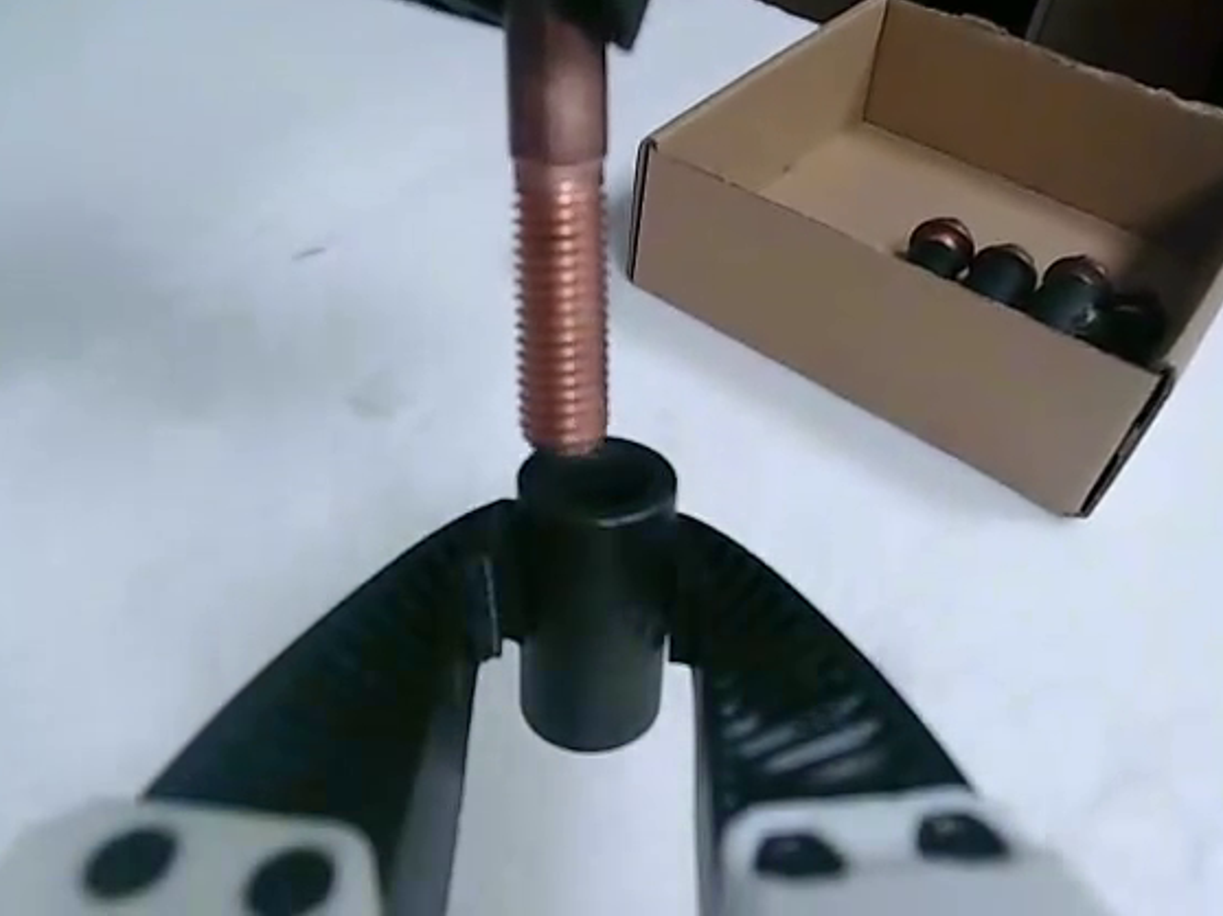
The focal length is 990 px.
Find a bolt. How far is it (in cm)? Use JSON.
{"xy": [562, 301], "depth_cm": 10.8}
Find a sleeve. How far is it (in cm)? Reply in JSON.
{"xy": [597, 566], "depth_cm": 12.3}
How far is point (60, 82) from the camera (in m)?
0.39
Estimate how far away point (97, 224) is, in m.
0.33
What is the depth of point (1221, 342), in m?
0.33
